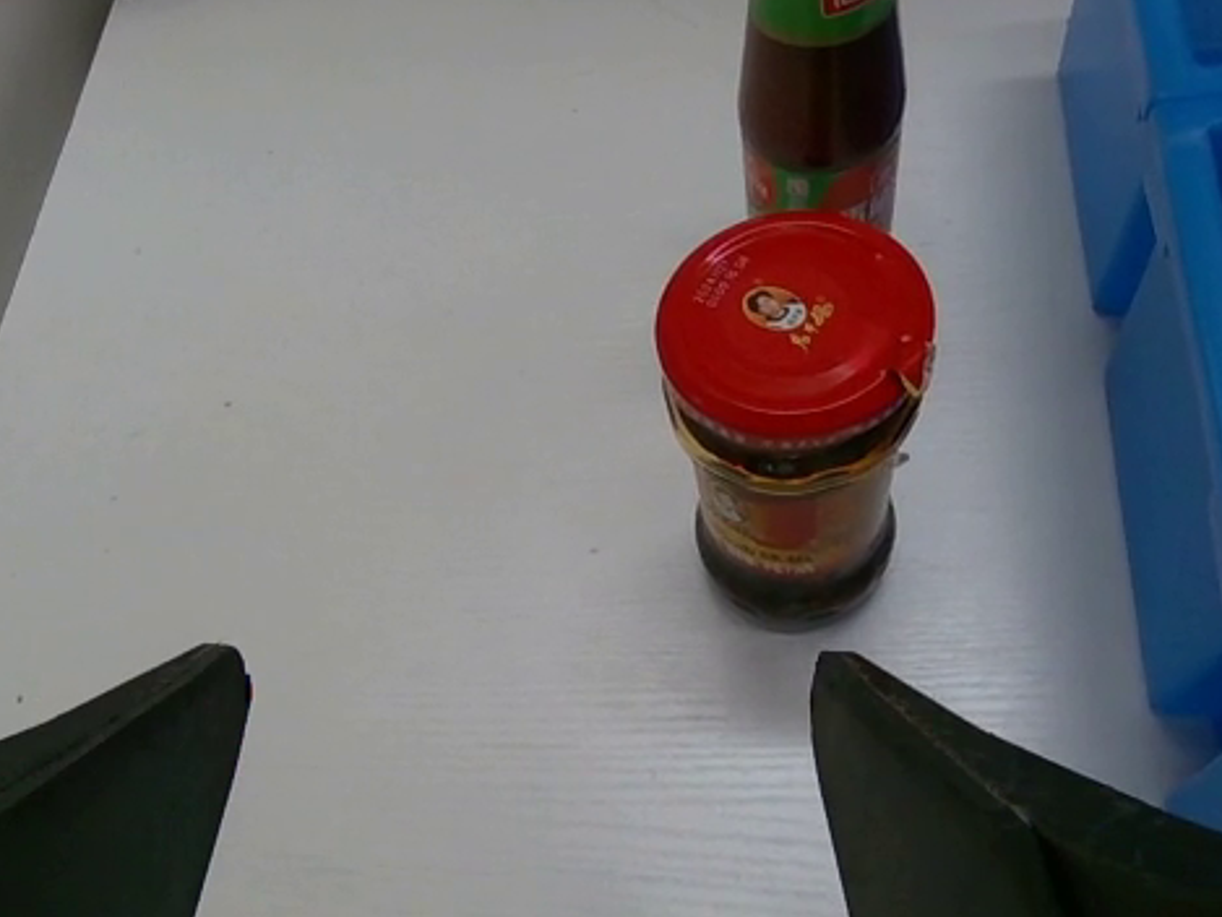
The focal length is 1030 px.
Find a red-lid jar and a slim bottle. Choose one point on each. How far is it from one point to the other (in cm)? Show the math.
Red-lid jar: pixel (795, 324), depth: about 24.2 cm
Slim bottle: pixel (824, 45), depth: about 28.9 cm
Difference in the image plane: about 9.3 cm
Depth difference = 28.9 - 24.2 = 4.7 cm
Distance = sqrt(difference in the image plane^2 + depth difference^2) = sqrt(9.3^2 + 4.7^2) = 10.4 cm
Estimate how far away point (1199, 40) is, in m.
0.408
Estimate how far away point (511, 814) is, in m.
0.346
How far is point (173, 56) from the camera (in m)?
0.559
